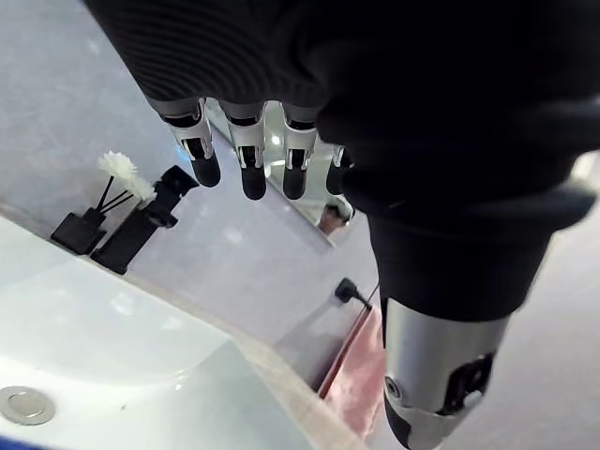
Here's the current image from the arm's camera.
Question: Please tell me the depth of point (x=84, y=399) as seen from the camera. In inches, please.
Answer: Approx. 12.5 in

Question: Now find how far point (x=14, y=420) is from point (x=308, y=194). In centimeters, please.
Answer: Approx. 53.9 cm

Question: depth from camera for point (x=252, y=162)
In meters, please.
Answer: Approx. 0.186 m

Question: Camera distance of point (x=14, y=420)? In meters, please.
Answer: Approx. 0.251 m

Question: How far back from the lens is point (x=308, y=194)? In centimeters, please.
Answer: Approx. 63.4 cm

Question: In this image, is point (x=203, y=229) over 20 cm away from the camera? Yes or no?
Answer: Yes

